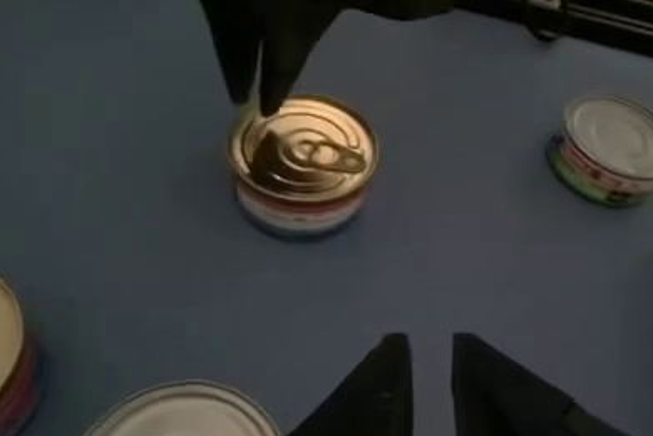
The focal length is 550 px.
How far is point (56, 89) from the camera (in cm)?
36.4
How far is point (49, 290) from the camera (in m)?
0.282
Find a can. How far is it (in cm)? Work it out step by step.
Location: (300, 151)
Edge pixels: (231, 166), (375, 166)
Size in the image = 375 − 231 = 144 px
Actual size ≈ 8.0 cm
Depth = focal length × actual size ÷ size in the image = 550 × 8.0 ÷ 144 = 30.6 cm
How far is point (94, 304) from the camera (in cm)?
28.3
